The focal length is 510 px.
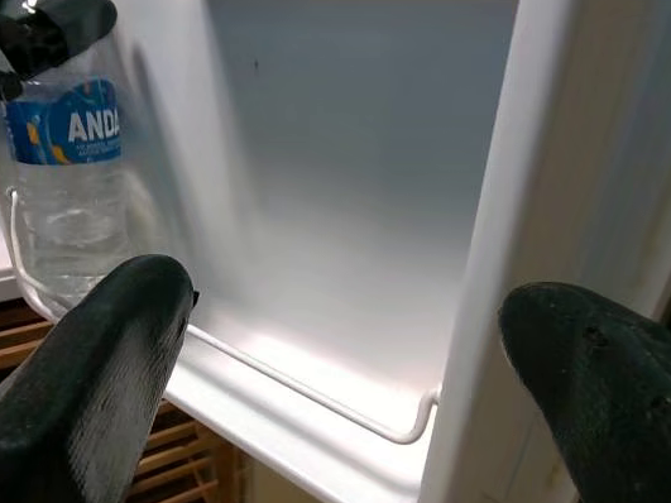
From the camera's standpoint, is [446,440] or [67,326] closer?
[67,326]

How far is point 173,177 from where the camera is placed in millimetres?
316

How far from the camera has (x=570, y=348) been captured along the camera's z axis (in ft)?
0.268

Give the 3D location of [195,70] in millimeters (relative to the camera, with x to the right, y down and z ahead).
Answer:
(-78, -100, 278)

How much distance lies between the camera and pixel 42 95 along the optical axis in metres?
0.249

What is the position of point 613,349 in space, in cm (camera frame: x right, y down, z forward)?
(3.9, 1.4, 7.3)

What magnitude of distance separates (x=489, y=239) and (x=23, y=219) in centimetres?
25.9

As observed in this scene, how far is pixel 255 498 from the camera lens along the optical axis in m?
0.604

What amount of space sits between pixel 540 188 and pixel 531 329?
60 millimetres

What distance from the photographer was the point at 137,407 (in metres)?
0.077

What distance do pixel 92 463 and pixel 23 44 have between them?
0.233 meters

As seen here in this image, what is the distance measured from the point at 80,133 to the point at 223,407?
0.169m

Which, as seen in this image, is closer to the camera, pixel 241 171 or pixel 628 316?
pixel 628 316

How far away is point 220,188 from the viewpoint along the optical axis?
300 mm

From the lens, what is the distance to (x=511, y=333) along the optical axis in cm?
10.2

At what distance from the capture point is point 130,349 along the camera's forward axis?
0.239ft
